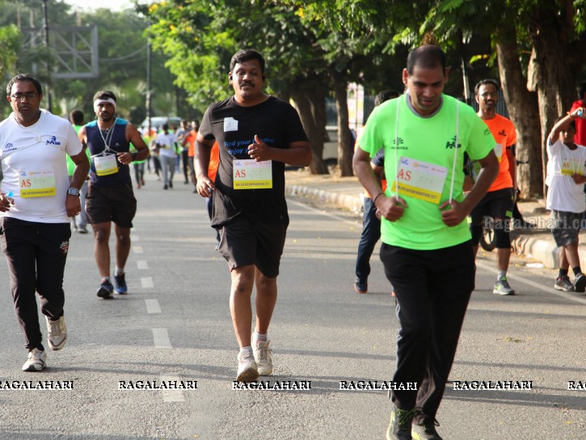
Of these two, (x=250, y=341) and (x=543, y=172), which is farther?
(x=543, y=172)

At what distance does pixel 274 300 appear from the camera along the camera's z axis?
628 cm

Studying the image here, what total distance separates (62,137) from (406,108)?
105 inches

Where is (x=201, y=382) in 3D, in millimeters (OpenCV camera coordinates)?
(-560, 997, 6019)

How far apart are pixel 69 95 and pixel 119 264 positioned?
227 ft

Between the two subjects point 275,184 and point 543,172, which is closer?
point 275,184

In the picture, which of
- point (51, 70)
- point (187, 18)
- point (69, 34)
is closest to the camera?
point (187, 18)

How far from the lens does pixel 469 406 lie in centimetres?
556

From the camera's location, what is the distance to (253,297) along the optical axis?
902 cm

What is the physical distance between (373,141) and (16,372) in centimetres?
300

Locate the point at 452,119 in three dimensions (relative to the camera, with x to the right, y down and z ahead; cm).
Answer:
(75, -48, 464)

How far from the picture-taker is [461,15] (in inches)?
499

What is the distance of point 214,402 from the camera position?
18.4 ft

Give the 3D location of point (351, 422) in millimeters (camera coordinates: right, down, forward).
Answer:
(308, 1072, 5221)

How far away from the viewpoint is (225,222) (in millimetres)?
6028

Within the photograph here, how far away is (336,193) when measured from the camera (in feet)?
75.9

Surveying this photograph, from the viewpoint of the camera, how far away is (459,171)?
474cm

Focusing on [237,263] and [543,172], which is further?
[543,172]

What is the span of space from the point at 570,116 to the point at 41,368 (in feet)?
18.0

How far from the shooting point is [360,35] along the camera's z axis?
70.1 feet

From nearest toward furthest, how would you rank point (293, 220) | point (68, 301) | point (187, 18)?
point (68, 301)
point (293, 220)
point (187, 18)

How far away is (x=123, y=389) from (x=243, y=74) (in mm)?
2023

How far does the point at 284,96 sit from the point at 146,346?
2617 centimetres
